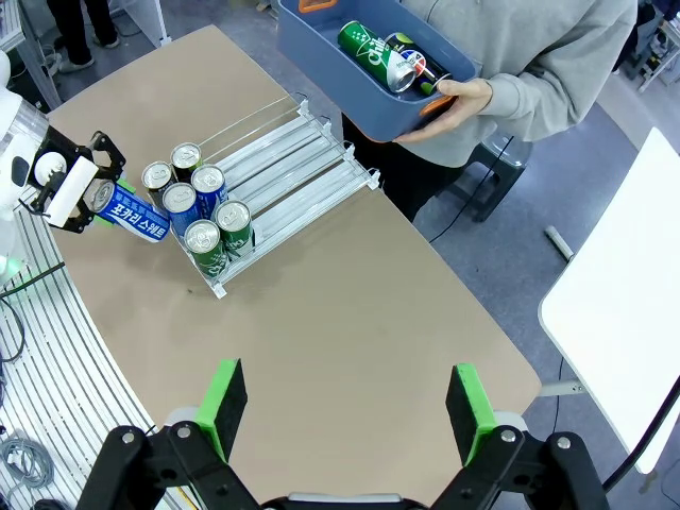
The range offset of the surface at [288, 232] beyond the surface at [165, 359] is 10.0 cm.
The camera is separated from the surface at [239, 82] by 79.6 cm.
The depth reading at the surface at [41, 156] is 30.8 cm.
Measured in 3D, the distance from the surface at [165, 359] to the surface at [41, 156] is 39.2 cm.
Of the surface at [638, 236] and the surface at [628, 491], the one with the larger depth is the surface at [628, 491].
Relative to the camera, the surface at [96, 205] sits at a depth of 44.6 cm.
